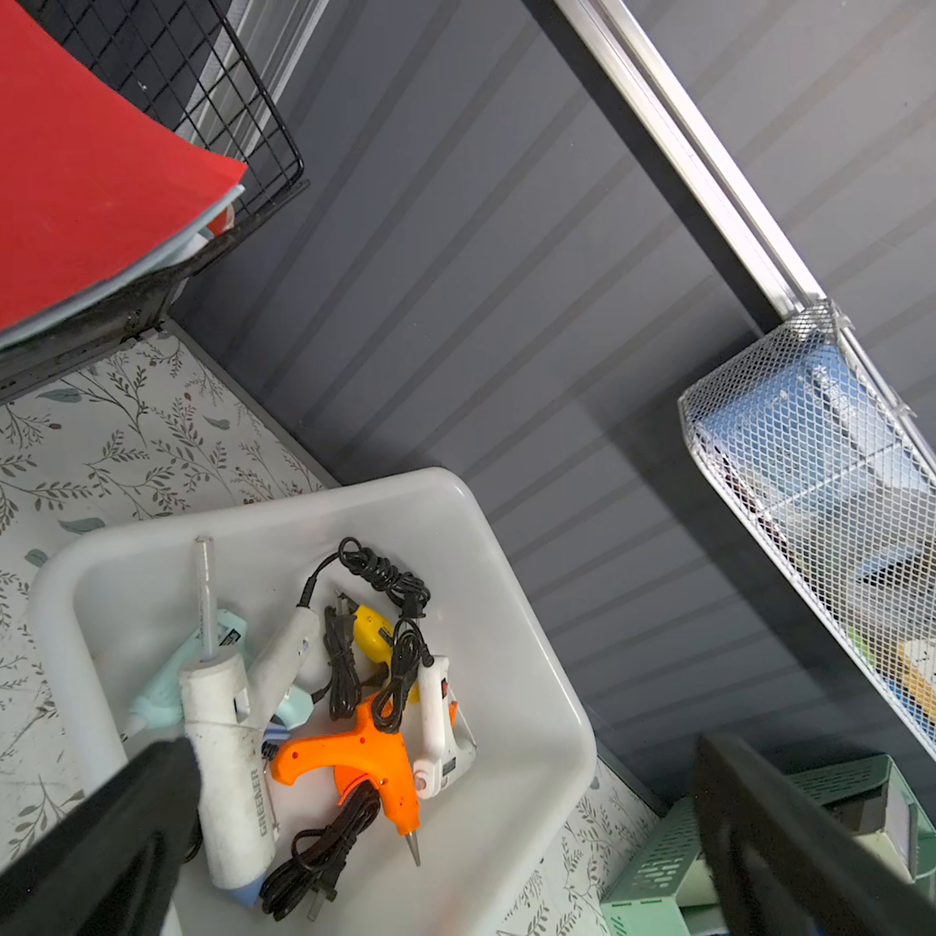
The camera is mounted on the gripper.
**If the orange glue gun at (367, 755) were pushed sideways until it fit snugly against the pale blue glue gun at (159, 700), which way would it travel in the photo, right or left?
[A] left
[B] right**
A

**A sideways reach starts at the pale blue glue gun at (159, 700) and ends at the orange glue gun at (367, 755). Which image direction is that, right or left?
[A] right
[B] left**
A

